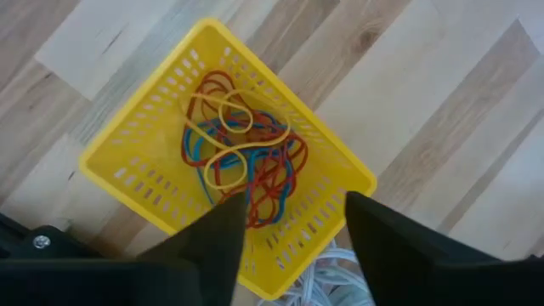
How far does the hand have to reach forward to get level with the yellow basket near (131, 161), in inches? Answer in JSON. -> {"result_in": 3.0}
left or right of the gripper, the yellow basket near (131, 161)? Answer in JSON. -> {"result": "left"}
